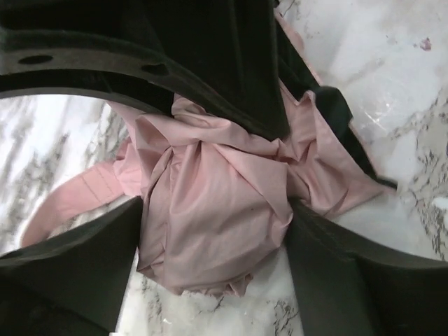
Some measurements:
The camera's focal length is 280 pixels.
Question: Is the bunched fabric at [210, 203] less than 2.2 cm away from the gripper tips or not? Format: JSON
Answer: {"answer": false}

